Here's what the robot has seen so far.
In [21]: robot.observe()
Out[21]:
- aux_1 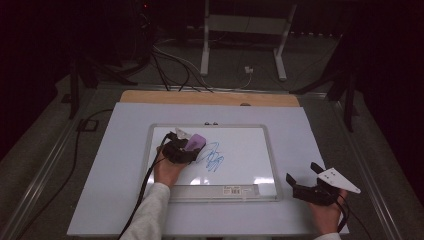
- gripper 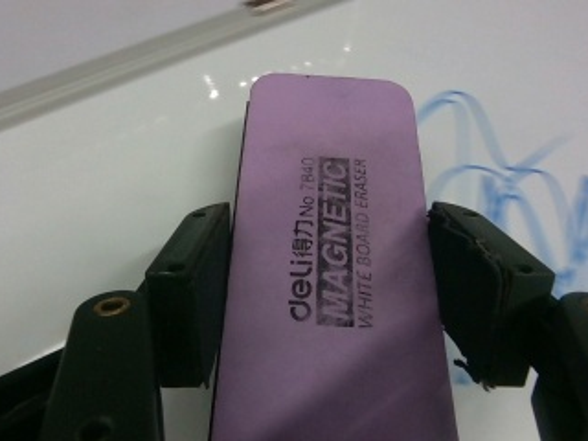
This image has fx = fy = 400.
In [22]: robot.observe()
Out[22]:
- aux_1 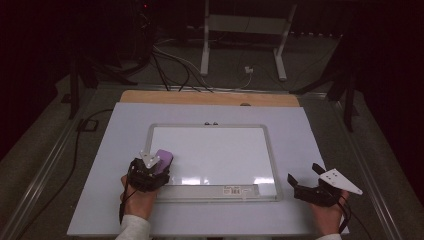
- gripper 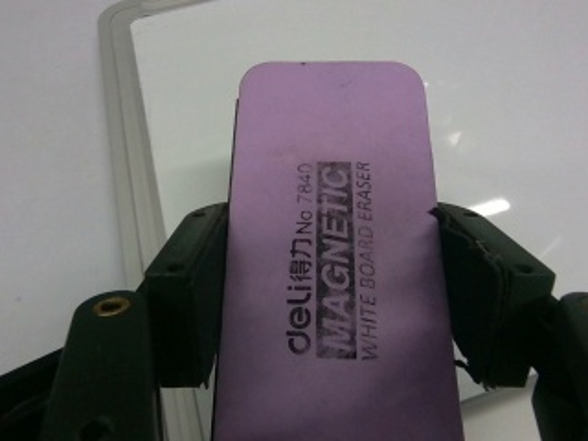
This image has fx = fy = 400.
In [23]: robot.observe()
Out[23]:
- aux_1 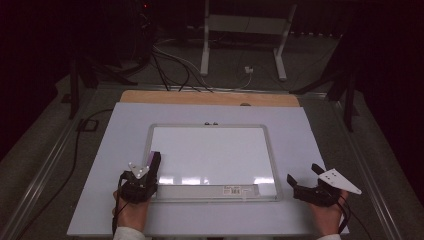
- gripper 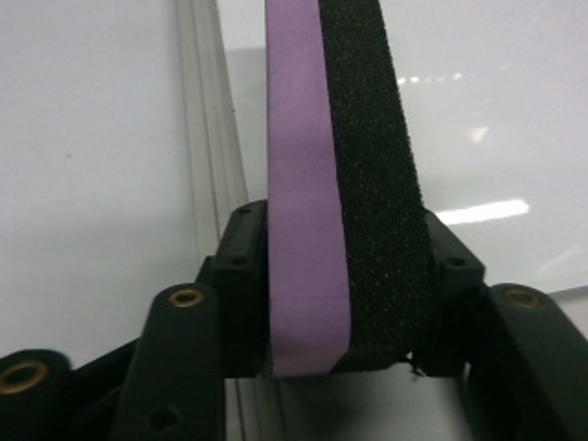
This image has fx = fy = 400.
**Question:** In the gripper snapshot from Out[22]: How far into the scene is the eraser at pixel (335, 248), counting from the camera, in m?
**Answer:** Estimated at 0.084 meters.

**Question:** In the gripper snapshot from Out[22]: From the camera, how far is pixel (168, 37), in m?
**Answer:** 0.218 meters, roughly.

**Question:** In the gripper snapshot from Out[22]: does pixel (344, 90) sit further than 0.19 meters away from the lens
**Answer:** no

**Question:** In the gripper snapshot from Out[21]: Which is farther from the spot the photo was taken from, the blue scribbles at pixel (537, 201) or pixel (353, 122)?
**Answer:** The blue scribbles at pixel (537, 201) is deeper.

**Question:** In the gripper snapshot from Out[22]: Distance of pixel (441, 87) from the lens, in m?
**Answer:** Roughly 0.193 meters from the viewpoint.

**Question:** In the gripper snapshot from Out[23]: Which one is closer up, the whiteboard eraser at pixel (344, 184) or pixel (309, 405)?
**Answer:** Closer: the whiteboard eraser at pixel (344, 184)

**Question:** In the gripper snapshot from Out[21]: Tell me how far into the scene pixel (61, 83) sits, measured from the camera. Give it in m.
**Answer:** It's roughly 0.155 meters from the lens.

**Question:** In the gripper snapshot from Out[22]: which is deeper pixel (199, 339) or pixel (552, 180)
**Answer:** Pixel (552, 180) is further away.

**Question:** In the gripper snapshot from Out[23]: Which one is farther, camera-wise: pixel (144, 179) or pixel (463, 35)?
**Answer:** That would be pixel (463, 35).

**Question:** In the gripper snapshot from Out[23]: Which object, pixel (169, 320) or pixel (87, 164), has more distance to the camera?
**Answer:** Pixel (87, 164) is further away.

